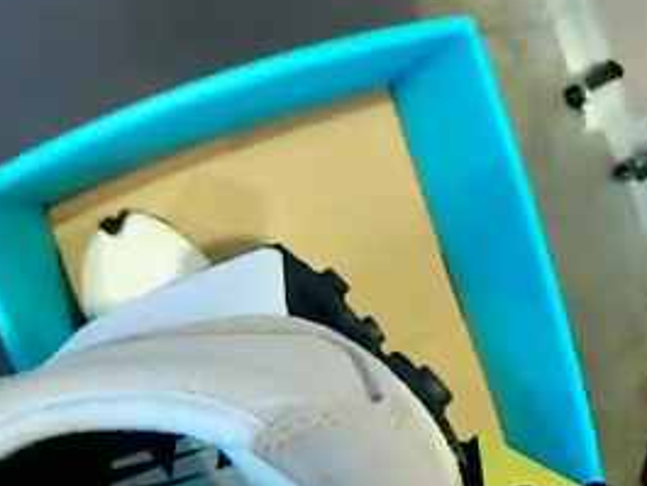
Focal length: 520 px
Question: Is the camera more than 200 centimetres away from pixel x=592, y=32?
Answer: No.

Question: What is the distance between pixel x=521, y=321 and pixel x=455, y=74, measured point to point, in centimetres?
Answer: 17.4

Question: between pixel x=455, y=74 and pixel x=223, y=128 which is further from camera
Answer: pixel x=223, y=128

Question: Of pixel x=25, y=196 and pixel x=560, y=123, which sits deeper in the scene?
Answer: pixel x=560, y=123

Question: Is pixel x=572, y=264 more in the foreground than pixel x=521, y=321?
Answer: No.

